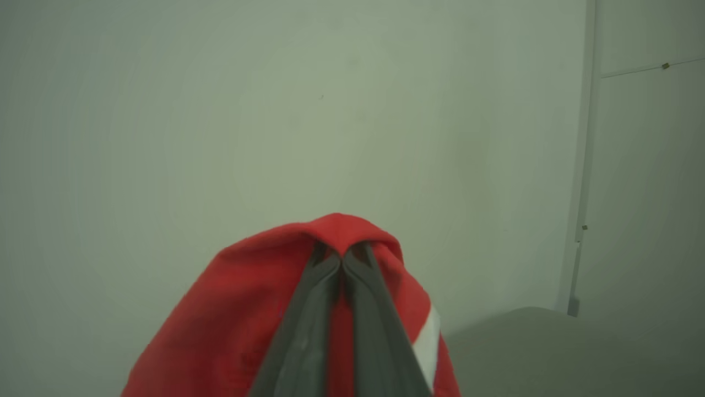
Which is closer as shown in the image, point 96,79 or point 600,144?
point 96,79

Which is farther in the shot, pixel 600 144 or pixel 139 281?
pixel 600 144

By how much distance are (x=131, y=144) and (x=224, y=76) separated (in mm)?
136

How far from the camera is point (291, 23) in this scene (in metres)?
0.35

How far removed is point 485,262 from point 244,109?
0.60m

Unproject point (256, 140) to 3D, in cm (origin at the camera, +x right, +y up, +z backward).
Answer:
(-12.8, 10.4, -36.0)

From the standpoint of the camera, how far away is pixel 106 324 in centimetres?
33.4

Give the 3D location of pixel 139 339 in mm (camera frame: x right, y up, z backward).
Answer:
(-284, -160, -349)

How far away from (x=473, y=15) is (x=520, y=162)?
334mm

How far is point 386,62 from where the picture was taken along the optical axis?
0.42 m

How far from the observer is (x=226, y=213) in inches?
14.23

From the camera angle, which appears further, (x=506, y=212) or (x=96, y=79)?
(x=506, y=212)

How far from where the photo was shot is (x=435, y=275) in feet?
1.97

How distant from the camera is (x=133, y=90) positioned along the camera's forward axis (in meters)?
0.30

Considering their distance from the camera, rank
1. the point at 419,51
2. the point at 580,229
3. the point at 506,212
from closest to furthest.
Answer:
the point at 419,51 → the point at 506,212 → the point at 580,229

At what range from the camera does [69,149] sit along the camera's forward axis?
0.29 metres

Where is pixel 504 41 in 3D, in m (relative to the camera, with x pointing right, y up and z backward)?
(0.313, 0.368, -0.551)

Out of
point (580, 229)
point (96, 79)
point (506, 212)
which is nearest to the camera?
point (96, 79)

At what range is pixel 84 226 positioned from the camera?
31.0 centimetres

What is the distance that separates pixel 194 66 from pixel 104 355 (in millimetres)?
386

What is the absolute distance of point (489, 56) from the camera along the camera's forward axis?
1.769ft

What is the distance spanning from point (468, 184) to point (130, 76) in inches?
22.92

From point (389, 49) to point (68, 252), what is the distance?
0.51 m
